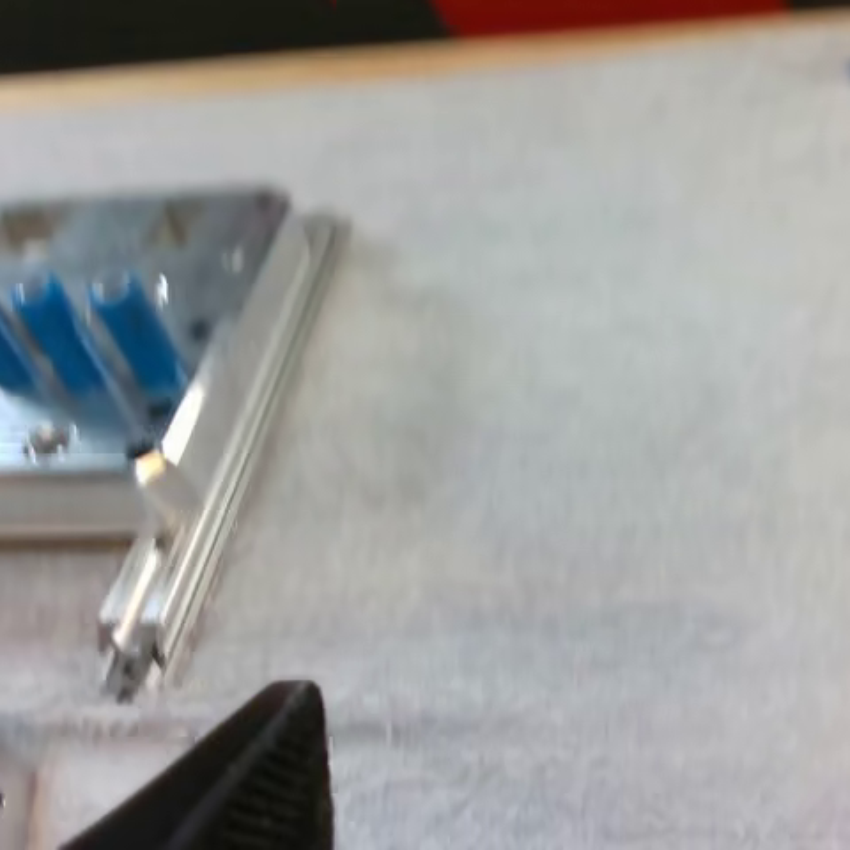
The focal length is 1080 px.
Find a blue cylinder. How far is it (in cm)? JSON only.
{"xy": [121, 301], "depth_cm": 40.9}
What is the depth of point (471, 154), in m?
0.640
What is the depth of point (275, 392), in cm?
47.5
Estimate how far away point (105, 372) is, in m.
0.421
